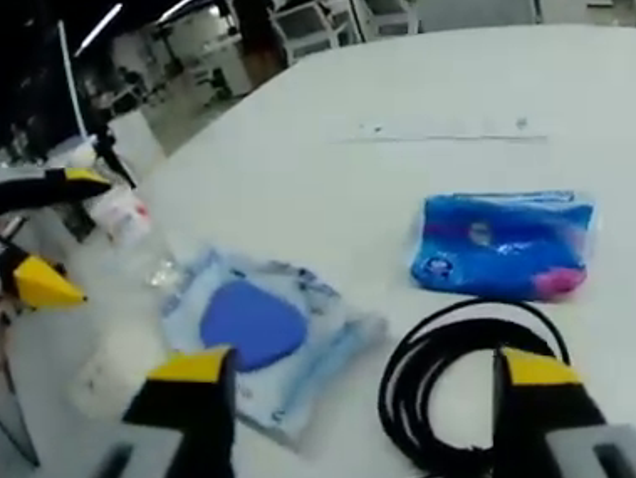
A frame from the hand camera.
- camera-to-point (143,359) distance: 0.301 m.
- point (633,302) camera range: 0.162 m.
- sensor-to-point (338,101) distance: 0.614 m.
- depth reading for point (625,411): 0.122 m.
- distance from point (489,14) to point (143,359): 1.314 m.
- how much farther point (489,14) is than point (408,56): 0.211 m.
